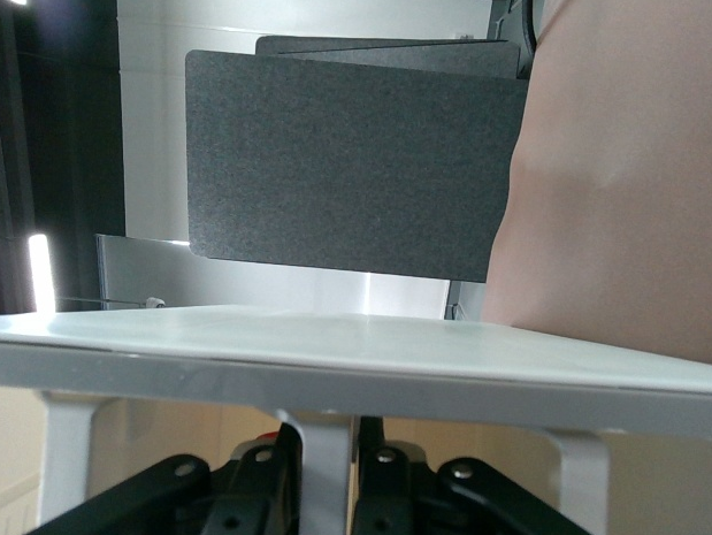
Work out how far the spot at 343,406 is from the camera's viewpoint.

109 millimetres

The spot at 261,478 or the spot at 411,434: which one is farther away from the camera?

the spot at 411,434

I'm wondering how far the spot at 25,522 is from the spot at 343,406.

164 millimetres

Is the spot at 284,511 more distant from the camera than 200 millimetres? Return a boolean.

false

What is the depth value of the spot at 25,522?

181 millimetres

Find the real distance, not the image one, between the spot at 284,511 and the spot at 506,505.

55 millimetres

